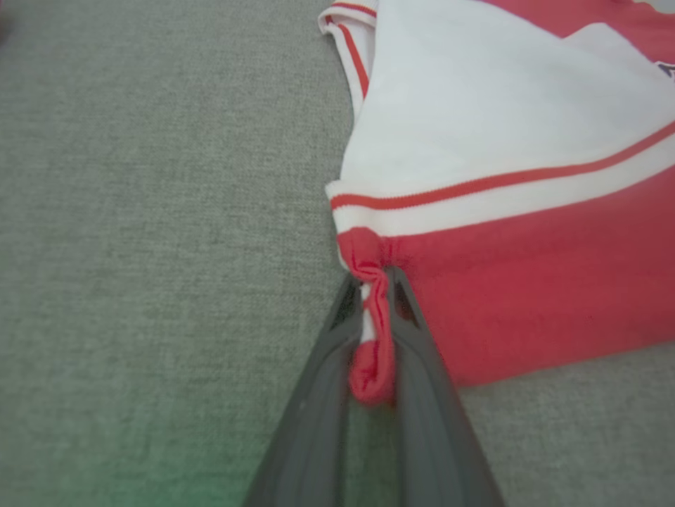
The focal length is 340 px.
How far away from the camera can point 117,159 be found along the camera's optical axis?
0.119 meters

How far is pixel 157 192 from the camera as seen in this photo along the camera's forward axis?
113mm

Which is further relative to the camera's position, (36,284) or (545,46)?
(545,46)

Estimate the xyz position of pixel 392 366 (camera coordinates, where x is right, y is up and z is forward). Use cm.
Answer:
(1.2, -2.5, 7.4)

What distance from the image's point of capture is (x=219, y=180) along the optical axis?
0.115 meters

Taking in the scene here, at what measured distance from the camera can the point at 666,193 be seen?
0.117 m

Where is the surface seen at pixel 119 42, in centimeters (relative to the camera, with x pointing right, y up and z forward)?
(-9.5, 9.2, 15.6)

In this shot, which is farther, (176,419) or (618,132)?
(618,132)

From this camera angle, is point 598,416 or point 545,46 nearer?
point 598,416

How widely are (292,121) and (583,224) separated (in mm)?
109

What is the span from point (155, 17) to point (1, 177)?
10.4cm

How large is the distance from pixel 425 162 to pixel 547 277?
5.7cm

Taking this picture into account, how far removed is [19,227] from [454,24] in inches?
7.34

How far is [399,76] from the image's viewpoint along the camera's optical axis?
14.2 centimetres

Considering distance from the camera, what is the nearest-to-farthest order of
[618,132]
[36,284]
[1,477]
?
[1,477], [36,284], [618,132]

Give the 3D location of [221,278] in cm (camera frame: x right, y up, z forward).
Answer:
(-3.2, -0.7, 9.9)

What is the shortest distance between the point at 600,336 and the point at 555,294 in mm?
18

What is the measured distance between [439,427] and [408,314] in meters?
0.031

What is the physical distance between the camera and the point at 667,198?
116mm

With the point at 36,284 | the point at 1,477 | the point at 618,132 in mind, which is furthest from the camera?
the point at 618,132

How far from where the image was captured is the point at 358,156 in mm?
123

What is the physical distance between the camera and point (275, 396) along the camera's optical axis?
85 mm

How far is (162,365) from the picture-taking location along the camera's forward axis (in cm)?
8.8
